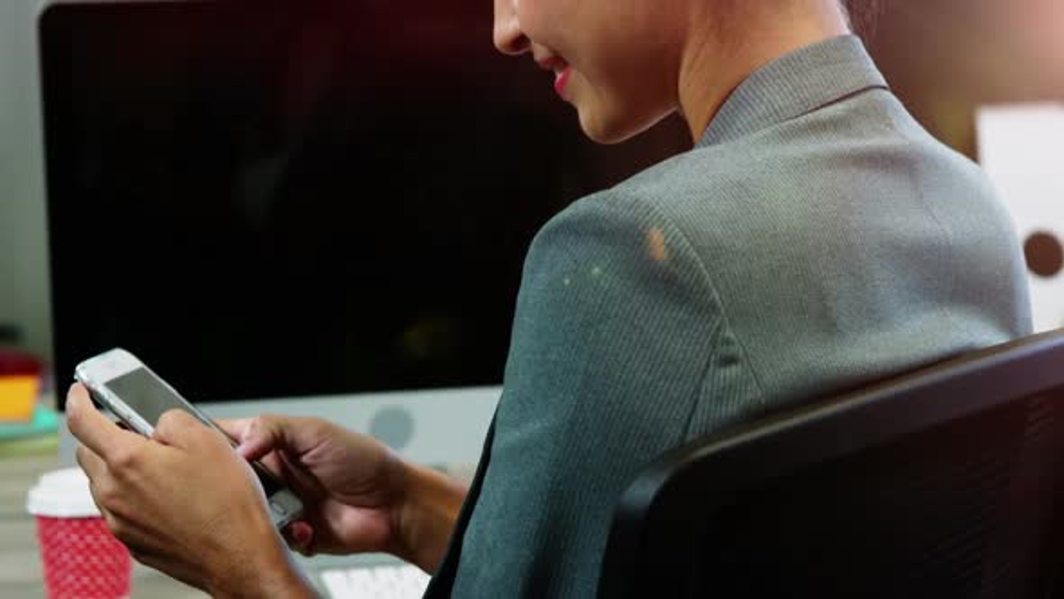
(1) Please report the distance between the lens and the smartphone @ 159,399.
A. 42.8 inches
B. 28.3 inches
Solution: A
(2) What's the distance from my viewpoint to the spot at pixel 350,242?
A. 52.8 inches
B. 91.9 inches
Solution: A
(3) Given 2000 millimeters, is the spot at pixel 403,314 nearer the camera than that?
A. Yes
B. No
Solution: A
